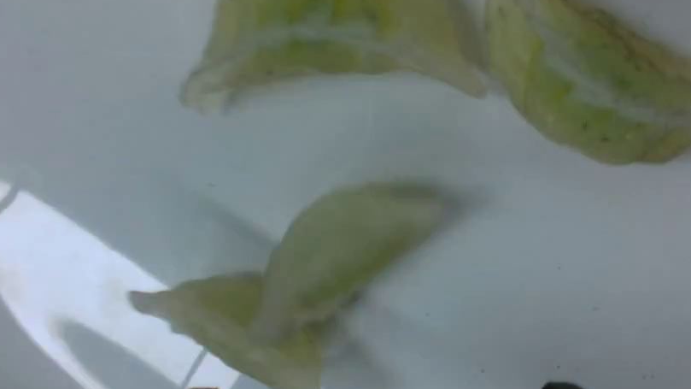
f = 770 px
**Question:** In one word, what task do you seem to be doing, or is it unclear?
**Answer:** Unclear

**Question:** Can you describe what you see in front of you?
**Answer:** I see several pale yellow-green, pod-like pieces with tapered ends on a smooth whitish surface, with two near the top and two overlapping lower down. The view is blurry, and there is a bright patch of light with shadows at the lower left.

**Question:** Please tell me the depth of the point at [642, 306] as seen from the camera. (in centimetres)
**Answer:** About 17.5 cm

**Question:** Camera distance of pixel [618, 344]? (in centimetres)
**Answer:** About 17.9 cm

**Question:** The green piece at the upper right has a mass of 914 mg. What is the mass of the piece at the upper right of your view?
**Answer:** Its mass is 914 mg.

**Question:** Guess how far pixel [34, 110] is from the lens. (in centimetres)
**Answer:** About 18.0 cm

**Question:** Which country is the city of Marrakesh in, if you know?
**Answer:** Morocco

